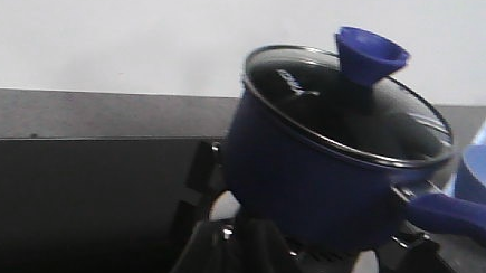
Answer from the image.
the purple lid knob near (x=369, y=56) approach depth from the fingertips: 25.9 centimetres
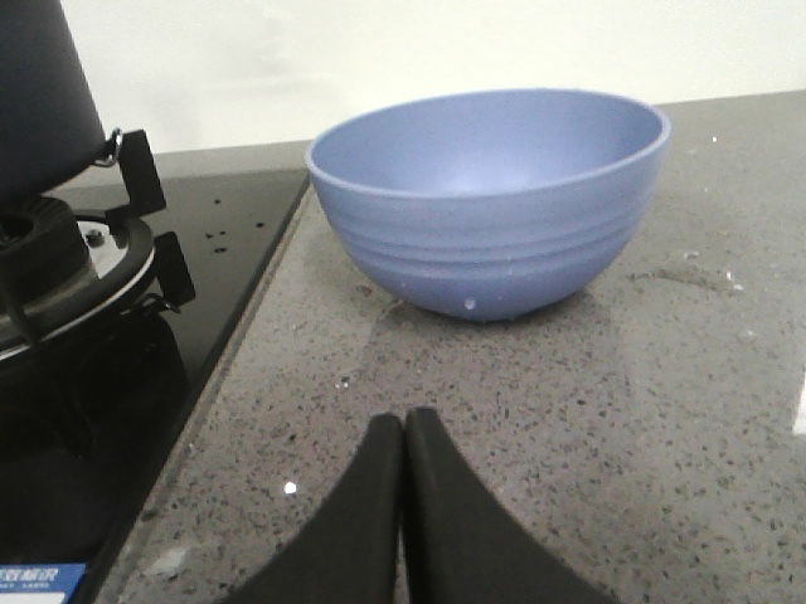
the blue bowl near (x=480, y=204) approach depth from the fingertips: 9.6 centimetres
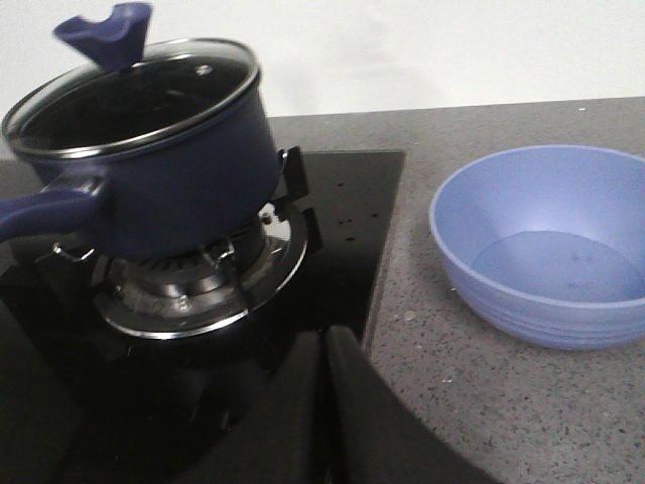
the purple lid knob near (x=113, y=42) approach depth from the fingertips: 22.0 centimetres
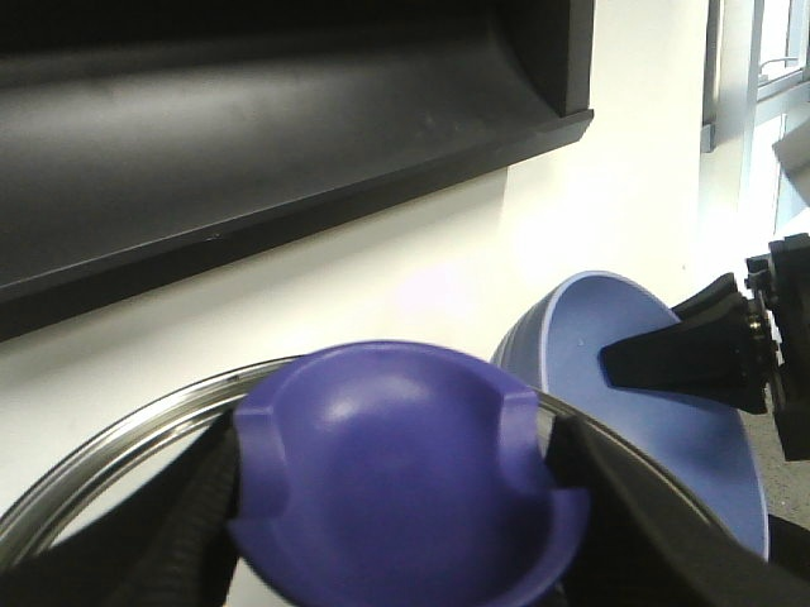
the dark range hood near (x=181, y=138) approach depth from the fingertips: 19.3 centimetres
